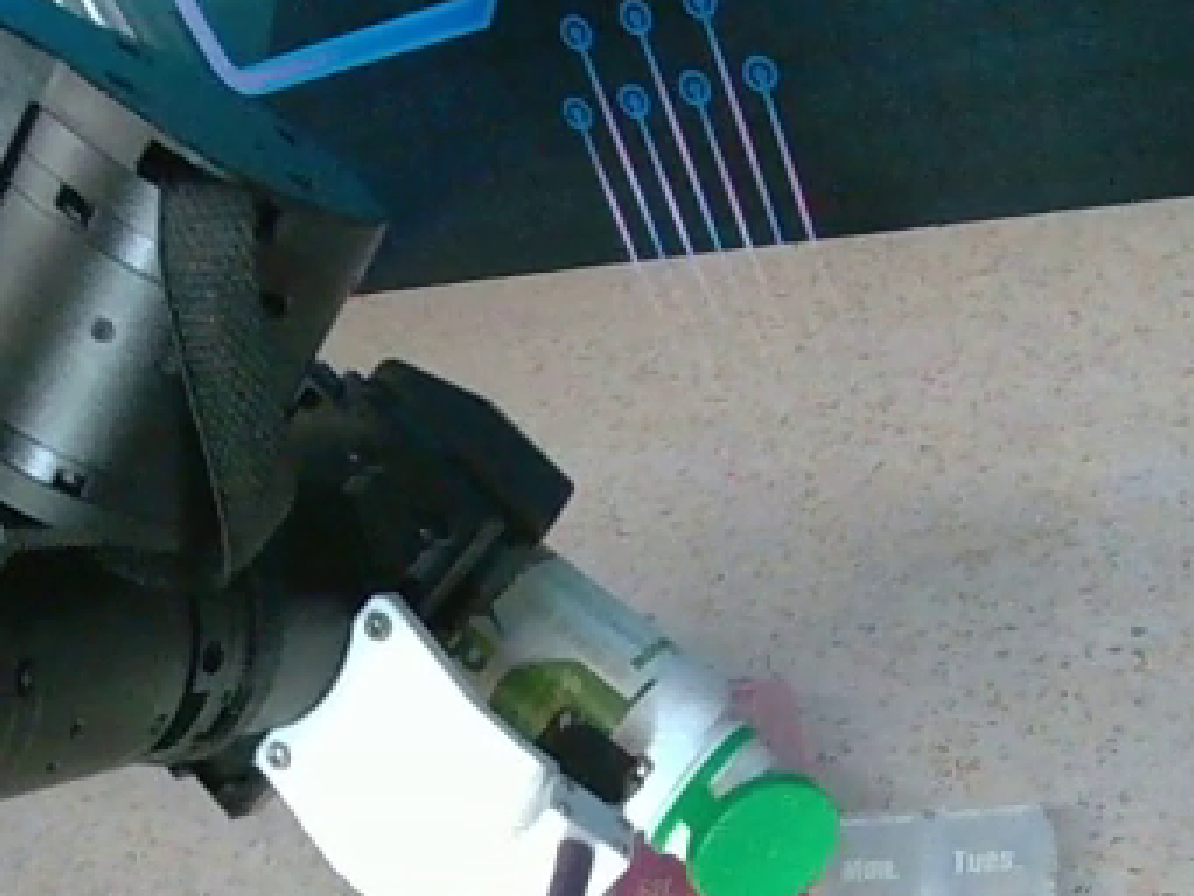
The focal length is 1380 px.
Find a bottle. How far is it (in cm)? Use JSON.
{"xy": [632, 719], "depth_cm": 31.0}
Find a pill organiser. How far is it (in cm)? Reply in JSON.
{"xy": [936, 890], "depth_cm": 33.4}
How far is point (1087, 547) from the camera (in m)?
0.432
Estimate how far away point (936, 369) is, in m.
0.544
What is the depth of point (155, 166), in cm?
18.3
